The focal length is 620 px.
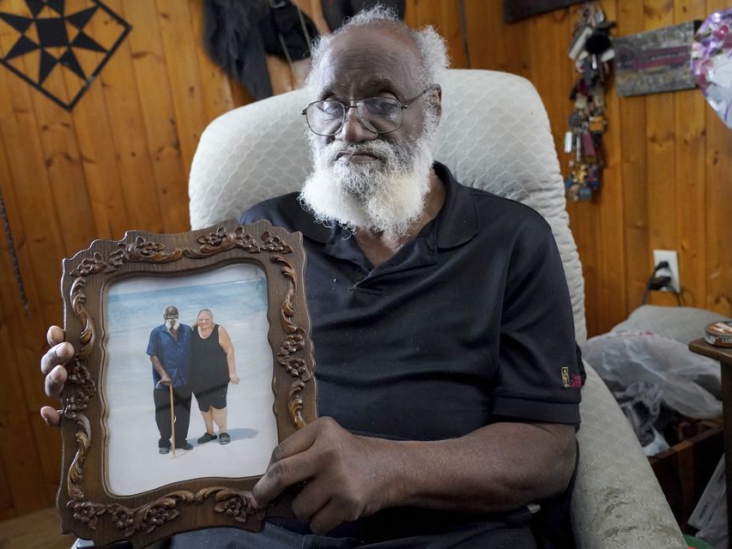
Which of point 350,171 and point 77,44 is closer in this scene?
point 350,171

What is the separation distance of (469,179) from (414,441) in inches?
25.7

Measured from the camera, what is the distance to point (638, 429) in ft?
5.07

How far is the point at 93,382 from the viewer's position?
2.47 feet

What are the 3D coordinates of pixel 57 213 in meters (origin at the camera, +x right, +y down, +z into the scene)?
(-1.05, -0.21, 2.08)

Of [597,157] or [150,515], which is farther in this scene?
[597,157]

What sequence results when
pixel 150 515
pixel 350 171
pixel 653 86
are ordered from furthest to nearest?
pixel 653 86 → pixel 350 171 → pixel 150 515

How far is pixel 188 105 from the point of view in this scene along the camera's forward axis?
2216 mm

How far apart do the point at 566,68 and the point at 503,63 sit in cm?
37

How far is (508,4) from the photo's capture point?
2.48 metres

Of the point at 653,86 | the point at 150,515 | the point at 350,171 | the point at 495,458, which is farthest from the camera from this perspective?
the point at 653,86

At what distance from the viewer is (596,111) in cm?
213

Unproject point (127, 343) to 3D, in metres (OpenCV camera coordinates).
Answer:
(-0.30, 0.09, 0.78)

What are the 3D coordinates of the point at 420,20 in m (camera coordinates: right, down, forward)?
(0.22, -1.04, 2.51)

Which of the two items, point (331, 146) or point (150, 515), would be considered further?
point (331, 146)

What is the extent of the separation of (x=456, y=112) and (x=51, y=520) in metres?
1.93

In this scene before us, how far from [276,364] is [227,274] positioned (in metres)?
0.14

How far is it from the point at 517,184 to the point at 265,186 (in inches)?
21.7

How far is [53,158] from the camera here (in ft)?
6.75

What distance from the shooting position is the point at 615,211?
2.17 metres

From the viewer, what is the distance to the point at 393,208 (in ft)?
3.66

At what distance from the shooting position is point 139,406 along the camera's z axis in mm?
755

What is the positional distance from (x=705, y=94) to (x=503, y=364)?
0.97 m
